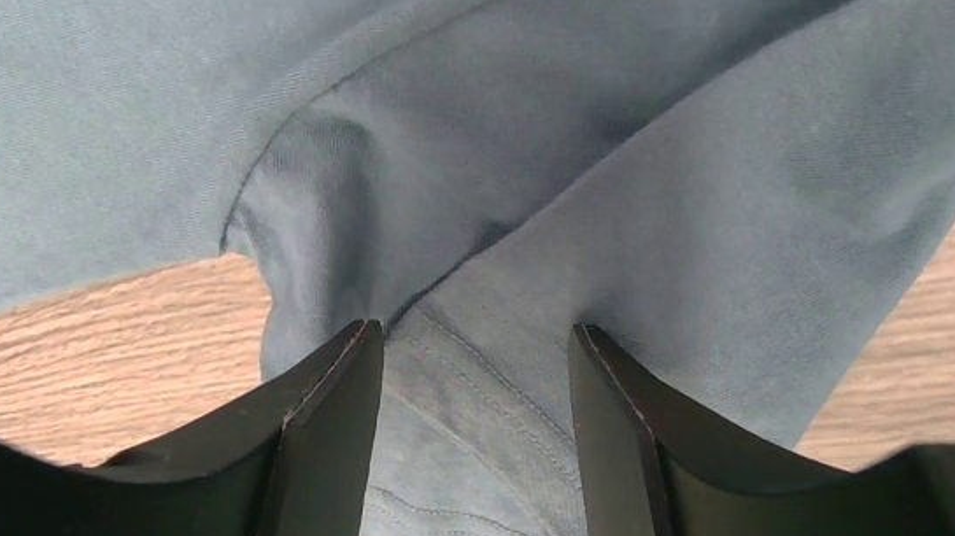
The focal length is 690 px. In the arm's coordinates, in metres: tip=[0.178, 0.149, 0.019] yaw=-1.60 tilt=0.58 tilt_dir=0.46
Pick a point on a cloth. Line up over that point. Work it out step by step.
Cloth: pixel (682, 97)
Where the gripper would land: (483, 326)
Gap right in the image ≈ 0.038 m
Gap up in the image ≈ 0.053 m
Image right, in the arm's axes = (cos(yaw), sin(yaw)) = (cos(-1.60), sin(-1.60)) = (-0.029, -1.000)
Image up, in the arm's axes = (-sin(yaw), cos(yaw)) = (1.000, -0.029)
Move = gap right × image right + gap up × image up = 0.038 × (-0.029, -1.000) + 0.053 × (1.000, -0.029) = (0.052, -0.040) m
Goal = tip + move = (0.178, 0.149) + (0.052, -0.040) = (0.230, 0.109) m
Distance to move = √(0.052² + (-0.040)²) = 0.066 m
Lined up already (within 0.02 m)? 0.066 ≥ 0.02, so no
